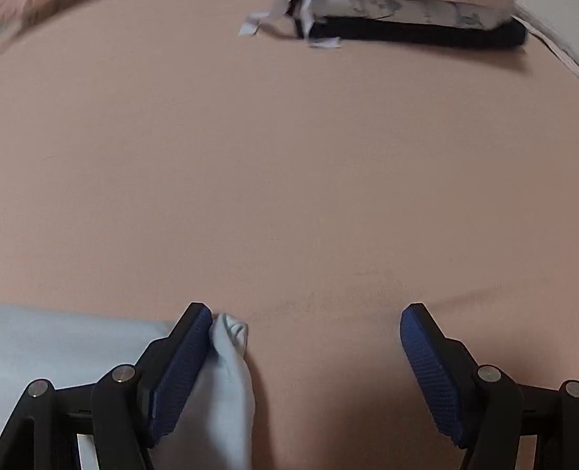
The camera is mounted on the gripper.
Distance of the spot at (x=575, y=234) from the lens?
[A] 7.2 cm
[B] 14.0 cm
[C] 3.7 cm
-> B
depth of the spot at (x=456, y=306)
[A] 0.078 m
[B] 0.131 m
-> B
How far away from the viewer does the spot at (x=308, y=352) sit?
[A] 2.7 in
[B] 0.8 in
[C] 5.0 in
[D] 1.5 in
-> C
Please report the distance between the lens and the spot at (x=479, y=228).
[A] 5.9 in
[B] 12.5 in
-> A
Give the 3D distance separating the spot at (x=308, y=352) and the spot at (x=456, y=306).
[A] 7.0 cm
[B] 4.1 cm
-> A
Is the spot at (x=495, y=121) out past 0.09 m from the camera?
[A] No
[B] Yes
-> B
